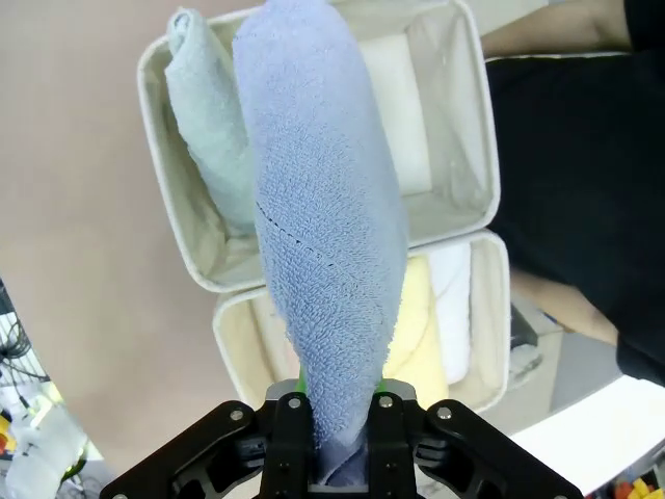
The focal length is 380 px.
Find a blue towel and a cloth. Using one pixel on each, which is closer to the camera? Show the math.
Blue towel: pixel (330, 217), depth ≈ 11.7 cm
Cloth: pixel (580, 218), depth ≈ 34.2 cm
Compare the depths: 11.7 < 34.2
Answer: blue towel
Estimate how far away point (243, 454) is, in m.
0.097
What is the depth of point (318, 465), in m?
0.092
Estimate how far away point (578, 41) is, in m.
0.350
